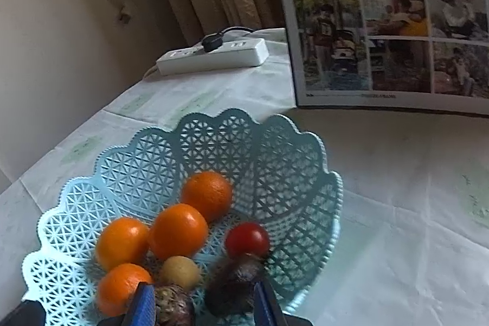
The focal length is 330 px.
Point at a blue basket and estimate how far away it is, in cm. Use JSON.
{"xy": [261, 152], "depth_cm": 24.9}
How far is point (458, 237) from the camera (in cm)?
17.2
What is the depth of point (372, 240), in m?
0.198
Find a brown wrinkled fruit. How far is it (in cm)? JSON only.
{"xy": [173, 317], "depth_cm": 17.1}
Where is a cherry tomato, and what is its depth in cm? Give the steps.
Position in the image: (246, 240)
Opposite edges: (225, 239), (269, 240)
Apparent size = √((269 - 225)² + (240 - 239)²) = 44 px
True size ≈ 2.8 cm
Depth = focal length × true size / apparent size = 330 × 2.8 / 44 = 21.0 cm
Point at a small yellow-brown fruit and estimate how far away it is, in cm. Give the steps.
Position in the image: (179, 272)
Opposite edges: (160, 267), (200, 278)
Apparent size = √((200 - 160)² + (278 - 267)²) = 41 px
True size ≈ 2.6 cm
Depth = focal length × true size / apparent size = 330 × 2.6 / 41 = 20.9 cm
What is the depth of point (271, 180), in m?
0.241
